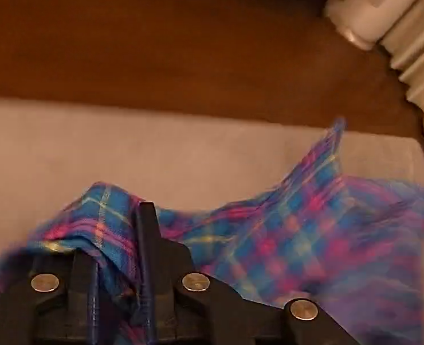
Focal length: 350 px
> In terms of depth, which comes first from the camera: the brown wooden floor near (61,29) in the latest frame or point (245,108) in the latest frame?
The brown wooden floor near (61,29) in the latest frame, I think.
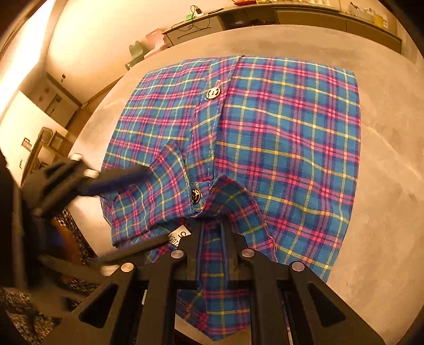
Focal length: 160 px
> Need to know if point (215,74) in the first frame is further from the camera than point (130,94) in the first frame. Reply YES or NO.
YES.
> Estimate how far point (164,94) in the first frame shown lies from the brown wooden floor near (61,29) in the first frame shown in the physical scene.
Somewhere around 41.1 centimetres.
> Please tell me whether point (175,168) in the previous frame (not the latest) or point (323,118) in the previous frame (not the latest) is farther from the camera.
Point (323,118) in the previous frame (not the latest) lies farther out.
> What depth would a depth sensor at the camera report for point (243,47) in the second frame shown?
Looks like 31.4 centimetres.
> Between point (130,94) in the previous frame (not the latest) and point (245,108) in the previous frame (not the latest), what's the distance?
About 42.2 centimetres.
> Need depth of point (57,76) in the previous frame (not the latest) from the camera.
97.5 centimetres.
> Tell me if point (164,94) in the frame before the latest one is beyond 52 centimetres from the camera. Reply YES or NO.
YES.
